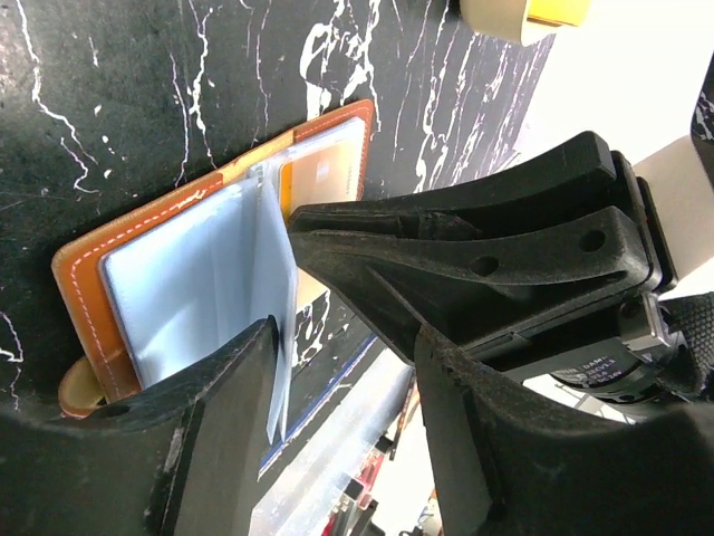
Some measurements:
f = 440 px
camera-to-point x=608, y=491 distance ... 4 cm
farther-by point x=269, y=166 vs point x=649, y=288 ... 4 cm
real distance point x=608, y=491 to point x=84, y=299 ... 12 cm
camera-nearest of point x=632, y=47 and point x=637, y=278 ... point x=637, y=278
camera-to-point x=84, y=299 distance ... 12 cm
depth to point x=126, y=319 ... 13 cm
